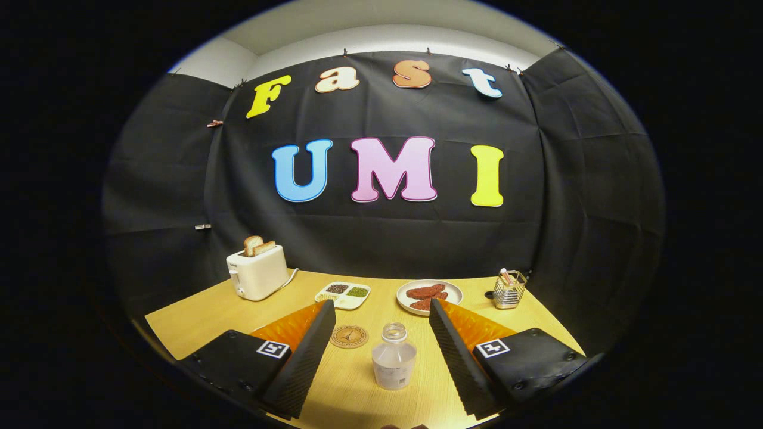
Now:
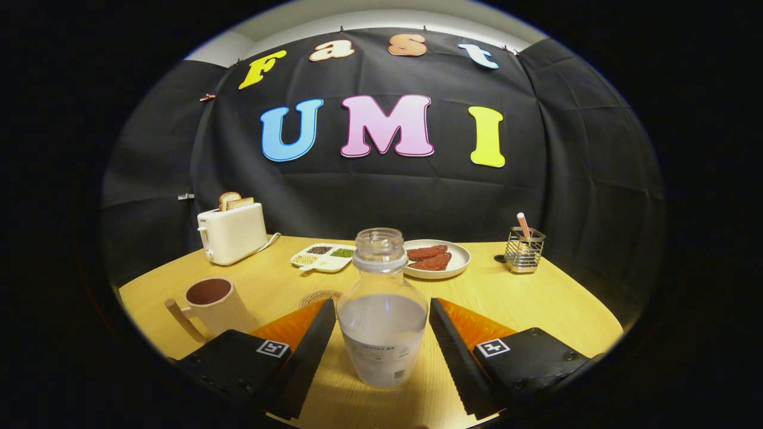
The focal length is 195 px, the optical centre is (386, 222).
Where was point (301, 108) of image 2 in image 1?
[311, 148]
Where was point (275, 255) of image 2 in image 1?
[299, 291]
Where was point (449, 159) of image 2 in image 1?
[450, 203]
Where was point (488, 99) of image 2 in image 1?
[490, 134]
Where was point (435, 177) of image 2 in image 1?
[437, 219]
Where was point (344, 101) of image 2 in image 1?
[353, 144]
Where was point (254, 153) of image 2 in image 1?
[269, 191]
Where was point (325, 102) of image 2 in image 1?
[334, 143]
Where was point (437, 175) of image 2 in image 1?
[439, 218]
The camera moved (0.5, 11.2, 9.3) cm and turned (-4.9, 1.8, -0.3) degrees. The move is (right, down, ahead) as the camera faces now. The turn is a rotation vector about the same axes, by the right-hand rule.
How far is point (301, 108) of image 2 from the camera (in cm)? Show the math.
Same point in image 1: (311, 148)
Lens distortion: too large to triangulate
Estimated depth ≈ 64.2 cm
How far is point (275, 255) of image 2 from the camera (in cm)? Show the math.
Same point in image 1: (299, 291)
Lens distortion: too large to triangulate
Estimated depth ≈ 50.5 cm
